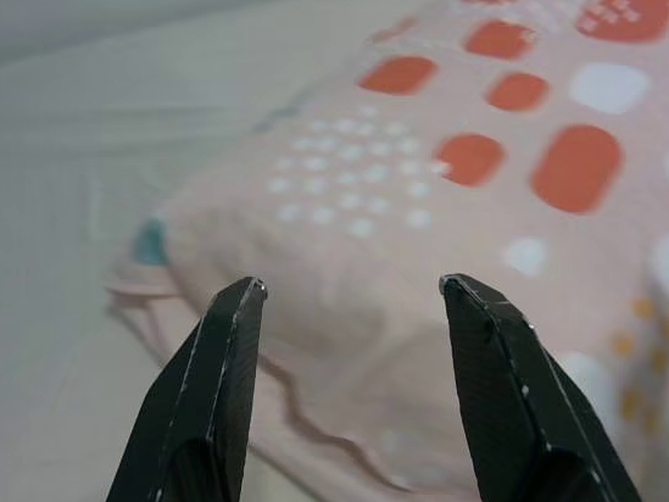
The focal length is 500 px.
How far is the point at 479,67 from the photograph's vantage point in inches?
15.33

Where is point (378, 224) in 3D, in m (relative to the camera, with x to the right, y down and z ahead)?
(0.028, -0.016, 0.315)

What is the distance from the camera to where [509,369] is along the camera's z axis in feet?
0.259

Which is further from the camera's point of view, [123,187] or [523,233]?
[123,187]

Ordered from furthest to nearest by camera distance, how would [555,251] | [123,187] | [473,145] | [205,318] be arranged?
[123,187] → [473,145] → [555,251] → [205,318]

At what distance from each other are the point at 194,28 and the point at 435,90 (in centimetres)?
60.7

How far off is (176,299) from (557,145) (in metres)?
0.304

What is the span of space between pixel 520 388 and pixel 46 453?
44.2 centimetres

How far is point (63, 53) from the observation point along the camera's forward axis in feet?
2.723

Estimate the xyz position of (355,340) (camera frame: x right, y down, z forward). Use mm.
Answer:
(12, 54, 298)

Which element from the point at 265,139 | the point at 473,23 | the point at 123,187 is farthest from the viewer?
the point at 123,187

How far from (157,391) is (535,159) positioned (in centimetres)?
30.9

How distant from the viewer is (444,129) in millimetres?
353

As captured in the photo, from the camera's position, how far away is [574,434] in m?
0.070

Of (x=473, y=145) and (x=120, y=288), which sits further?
(x=120, y=288)

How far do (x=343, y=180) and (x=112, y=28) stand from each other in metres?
0.737

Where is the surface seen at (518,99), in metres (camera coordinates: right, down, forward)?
(0.133, -0.109, 0.360)

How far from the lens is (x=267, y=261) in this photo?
0.334 metres

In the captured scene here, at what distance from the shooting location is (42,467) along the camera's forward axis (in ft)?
1.291

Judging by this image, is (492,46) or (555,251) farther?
(492,46)

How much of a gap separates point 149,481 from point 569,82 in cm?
39.0

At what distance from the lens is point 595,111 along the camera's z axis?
0.344 m

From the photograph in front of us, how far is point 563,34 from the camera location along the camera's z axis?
0.400 m
